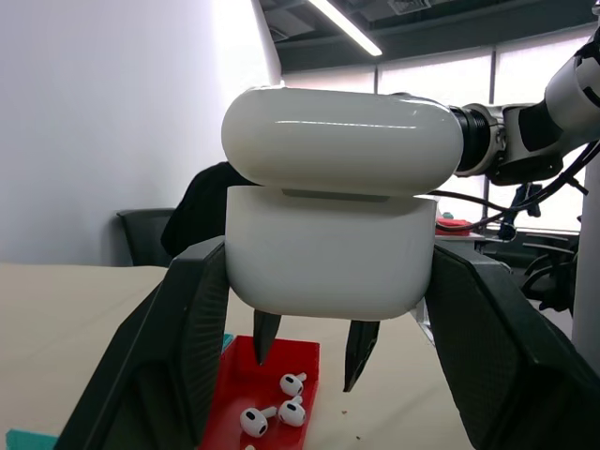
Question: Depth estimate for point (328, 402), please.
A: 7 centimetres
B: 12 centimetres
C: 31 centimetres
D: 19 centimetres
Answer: C

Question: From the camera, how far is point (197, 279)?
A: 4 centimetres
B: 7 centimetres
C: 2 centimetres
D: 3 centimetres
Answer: B

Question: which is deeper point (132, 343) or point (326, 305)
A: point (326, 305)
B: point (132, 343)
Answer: A

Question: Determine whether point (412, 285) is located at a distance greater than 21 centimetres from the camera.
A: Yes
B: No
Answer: B

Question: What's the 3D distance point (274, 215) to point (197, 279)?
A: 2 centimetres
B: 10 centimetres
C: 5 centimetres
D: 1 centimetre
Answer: A

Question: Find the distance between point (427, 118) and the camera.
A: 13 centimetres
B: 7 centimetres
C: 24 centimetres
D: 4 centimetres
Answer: B

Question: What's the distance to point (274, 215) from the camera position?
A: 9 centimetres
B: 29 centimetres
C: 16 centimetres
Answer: A

